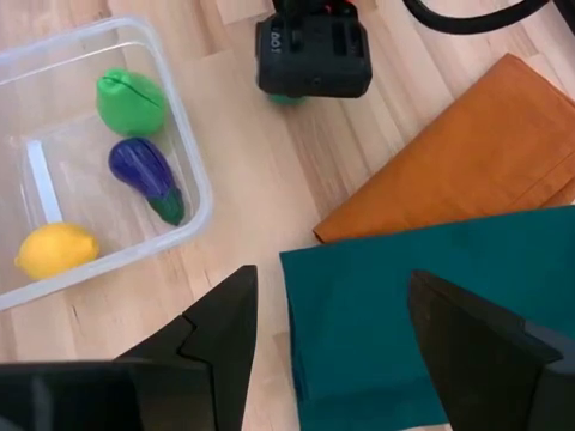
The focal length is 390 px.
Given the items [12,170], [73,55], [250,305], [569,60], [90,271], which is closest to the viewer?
[250,305]

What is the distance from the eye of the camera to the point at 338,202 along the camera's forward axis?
311 millimetres

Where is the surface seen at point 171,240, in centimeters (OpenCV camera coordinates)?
(-6.9, 1.5, 23.5)

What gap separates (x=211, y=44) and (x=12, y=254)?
0.236m

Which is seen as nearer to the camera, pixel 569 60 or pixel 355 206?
pixel 355 206

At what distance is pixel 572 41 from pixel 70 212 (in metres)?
0.457

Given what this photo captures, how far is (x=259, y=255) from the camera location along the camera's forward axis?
300mm

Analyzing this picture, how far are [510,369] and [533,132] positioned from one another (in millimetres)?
307

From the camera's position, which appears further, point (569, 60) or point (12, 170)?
point (569, 60)

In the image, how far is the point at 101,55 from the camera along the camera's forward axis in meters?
0.344

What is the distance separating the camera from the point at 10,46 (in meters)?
0.347

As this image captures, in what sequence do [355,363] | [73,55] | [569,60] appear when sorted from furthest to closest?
[569,60]
[73,55]
[355,363]

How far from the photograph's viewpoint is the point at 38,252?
25.8cm

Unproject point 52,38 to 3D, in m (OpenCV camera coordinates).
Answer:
(-0.162, -0.122, 0.270)

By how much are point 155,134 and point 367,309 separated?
218 mm

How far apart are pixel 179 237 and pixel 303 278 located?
0.093 m

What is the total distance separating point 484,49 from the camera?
34.5 cm

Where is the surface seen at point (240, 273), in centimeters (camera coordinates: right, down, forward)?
(-1.2, 1.5, 10.2)

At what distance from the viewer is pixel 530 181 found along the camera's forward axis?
11.88 inches

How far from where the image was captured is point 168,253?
0.986 feet

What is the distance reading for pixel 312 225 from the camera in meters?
0.306

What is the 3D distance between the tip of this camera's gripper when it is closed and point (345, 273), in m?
0.169

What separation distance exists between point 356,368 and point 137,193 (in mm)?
211

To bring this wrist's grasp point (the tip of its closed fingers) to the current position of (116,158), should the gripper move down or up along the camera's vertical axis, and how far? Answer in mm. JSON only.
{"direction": "up", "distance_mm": 61}

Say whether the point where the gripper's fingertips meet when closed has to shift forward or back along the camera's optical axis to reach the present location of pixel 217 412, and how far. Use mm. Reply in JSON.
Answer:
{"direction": "back", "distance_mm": 43}

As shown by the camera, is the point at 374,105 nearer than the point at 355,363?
No

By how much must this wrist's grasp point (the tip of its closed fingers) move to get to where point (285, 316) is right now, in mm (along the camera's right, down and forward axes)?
(-13, 56, 180)
